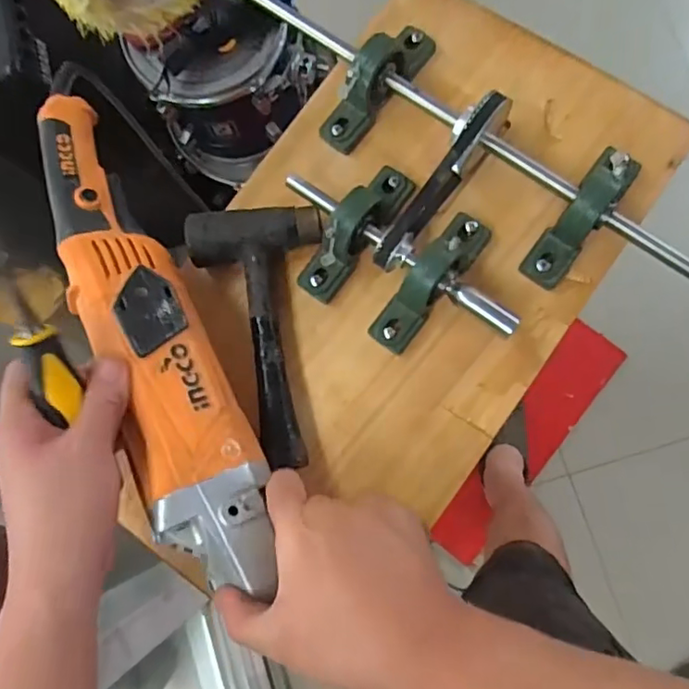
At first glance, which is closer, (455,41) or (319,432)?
(319,432)

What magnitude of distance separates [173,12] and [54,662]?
0.585 meters

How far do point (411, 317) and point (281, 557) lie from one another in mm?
206

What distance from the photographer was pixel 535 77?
1.610 ft

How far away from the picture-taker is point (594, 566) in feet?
4.182

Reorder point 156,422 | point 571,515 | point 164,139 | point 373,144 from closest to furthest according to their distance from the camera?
point 156,422, point 373,144, point 164,139, point 571,515

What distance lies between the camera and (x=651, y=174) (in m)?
0.465

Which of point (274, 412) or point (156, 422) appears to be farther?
point (274, 412)

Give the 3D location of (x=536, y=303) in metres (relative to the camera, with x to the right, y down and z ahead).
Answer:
(0.151, -0.032, 0.462)

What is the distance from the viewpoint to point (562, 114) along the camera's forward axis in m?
0.486

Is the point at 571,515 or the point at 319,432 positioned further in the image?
the point at 571,515

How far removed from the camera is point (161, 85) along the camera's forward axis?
0.932 m

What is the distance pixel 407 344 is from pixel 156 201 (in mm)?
865

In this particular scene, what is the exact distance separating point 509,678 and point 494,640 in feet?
0.057

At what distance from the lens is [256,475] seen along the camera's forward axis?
0.386 meters

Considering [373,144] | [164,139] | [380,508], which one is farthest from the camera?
[164,139]

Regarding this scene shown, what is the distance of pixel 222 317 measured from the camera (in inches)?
19.00

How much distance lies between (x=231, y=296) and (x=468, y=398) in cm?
21.1

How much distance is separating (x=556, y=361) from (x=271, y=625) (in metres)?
1.092

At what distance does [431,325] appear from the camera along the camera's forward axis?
1.531 ft

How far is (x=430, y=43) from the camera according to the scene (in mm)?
500

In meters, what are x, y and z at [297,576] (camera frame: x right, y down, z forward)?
(-0.026, 0.128, 0.325)

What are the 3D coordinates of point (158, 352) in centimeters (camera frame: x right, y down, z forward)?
(-12.6, 0.5, 39.9)
